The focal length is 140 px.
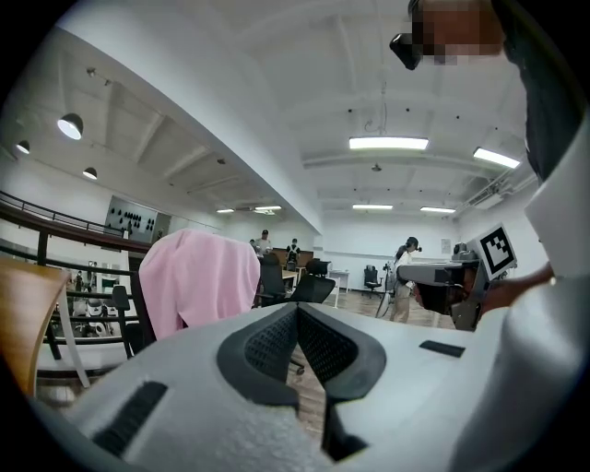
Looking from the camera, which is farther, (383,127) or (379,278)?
(379,278)

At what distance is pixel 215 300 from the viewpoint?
391mm

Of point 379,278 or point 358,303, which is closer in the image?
point 358,303

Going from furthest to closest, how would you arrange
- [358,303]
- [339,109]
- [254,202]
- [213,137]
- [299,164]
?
[254,202] > [358,303] > [299,164] > [339,109] > [213,137]

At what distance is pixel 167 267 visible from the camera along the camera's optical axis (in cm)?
30.3

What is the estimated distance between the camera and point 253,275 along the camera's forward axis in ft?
1.784

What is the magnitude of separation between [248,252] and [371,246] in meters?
5.531

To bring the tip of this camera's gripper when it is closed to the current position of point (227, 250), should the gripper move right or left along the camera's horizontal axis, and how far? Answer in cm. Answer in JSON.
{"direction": "left", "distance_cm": 23.6}

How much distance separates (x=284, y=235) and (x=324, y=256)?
2.008 m

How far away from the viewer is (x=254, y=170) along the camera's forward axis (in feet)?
6.047

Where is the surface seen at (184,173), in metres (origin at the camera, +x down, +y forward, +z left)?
(-2.389, 4.305, 4.256)

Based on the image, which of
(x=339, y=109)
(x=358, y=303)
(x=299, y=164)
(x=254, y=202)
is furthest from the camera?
(x=254, y=202)

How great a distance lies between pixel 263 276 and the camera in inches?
75.81

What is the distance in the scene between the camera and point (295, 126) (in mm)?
2557

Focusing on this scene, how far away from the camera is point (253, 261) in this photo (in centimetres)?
56.3

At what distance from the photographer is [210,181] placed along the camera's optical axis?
4886 millimetres

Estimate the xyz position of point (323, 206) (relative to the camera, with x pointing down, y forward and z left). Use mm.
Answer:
(-1179, 5645, -1176)

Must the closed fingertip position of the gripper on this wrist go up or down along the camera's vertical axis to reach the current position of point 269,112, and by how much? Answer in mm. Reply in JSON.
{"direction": "up", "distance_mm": 2256}

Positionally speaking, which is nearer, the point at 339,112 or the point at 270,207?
the point at 339,112

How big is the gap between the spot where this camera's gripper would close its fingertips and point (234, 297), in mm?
440

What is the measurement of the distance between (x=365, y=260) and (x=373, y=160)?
368.0 centimetres

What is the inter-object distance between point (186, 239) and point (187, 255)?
0.162 ft

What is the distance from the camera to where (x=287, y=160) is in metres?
2.721

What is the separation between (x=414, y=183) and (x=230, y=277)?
17.062ft

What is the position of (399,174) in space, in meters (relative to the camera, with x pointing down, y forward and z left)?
(-1.713, 3.198, -2.955)

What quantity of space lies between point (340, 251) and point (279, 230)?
9.376 ft

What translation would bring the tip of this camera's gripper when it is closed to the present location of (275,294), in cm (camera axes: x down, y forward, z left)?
(70.9, 158.7, 26.0)
